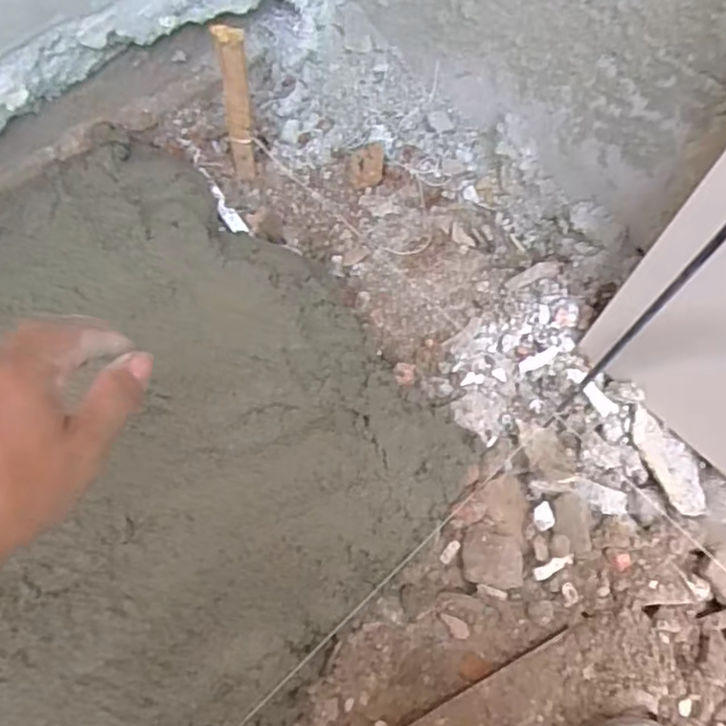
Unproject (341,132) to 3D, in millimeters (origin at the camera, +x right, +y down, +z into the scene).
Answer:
(-28, -296, 822)

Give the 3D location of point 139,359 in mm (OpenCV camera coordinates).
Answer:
(-109, -2, 310)

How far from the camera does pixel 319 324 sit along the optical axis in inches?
25.94

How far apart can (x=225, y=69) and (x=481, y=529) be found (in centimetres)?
54.7

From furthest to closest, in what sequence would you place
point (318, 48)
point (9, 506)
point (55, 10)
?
point (318, 48) → point (55, 10) → point (9, 506)

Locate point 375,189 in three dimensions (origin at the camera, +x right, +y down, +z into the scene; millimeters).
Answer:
(16, -212, 778)

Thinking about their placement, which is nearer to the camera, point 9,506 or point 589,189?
point 9,506

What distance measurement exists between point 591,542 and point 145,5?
71.8cm

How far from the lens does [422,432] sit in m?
0.603

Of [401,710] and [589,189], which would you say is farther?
[589,189]

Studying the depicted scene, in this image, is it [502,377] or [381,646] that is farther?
[502,377]

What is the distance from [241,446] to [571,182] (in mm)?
465

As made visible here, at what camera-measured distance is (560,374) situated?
692 millimetres

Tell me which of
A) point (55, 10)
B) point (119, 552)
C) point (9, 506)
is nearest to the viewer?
point (9, 506)

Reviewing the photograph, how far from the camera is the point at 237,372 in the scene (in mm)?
632

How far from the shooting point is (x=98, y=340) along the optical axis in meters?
0.306

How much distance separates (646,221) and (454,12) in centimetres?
30.9

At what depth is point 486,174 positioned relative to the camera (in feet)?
2.531

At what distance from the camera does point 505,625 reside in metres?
0.576

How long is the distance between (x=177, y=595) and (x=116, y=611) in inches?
1.96

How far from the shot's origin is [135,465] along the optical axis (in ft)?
1.932

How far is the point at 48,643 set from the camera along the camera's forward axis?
513 mm

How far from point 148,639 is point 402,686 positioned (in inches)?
8.69
